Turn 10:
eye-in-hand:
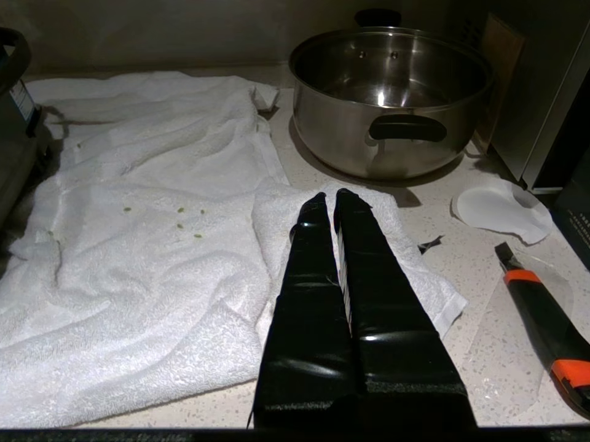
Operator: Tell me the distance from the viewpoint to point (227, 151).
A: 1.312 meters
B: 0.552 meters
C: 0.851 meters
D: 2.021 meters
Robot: B: 0.552 meters
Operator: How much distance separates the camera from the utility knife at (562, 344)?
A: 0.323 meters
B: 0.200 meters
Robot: A: 0.323 meters
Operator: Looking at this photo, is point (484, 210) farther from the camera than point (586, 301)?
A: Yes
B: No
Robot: A: Yes
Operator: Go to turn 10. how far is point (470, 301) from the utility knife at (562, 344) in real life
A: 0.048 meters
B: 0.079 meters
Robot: B: 0.079 meters
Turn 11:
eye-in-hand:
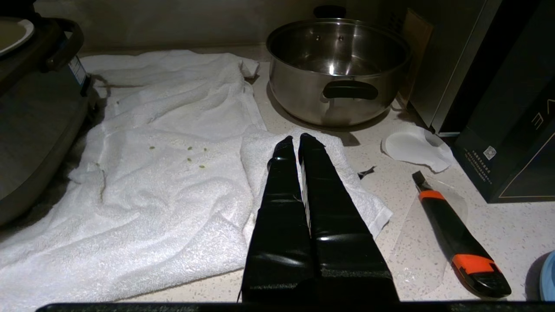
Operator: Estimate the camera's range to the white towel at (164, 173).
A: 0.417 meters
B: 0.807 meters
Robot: A: 0.417 meters
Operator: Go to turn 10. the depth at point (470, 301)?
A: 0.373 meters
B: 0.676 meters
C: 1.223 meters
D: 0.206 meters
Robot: A: 0.373 meters
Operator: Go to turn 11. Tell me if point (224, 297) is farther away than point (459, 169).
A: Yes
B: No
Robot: B: No
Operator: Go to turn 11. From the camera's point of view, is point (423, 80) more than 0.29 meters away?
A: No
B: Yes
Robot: B: Yes
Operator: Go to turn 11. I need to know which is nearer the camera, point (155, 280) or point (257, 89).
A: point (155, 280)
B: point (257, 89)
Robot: A: point (155, 280)
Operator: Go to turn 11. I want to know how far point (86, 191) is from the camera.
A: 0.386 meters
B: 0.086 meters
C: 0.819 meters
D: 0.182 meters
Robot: A: 0.386 meters
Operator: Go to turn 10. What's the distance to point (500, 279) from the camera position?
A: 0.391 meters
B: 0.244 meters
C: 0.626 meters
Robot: A: 0.391 meters
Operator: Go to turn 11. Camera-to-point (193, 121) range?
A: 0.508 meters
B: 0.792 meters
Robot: A: 0.508 meters
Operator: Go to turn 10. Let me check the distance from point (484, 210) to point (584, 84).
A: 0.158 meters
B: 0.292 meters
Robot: A: 0.158 meters
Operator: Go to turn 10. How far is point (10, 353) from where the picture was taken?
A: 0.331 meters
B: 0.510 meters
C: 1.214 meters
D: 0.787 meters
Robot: A: 0.331 meters
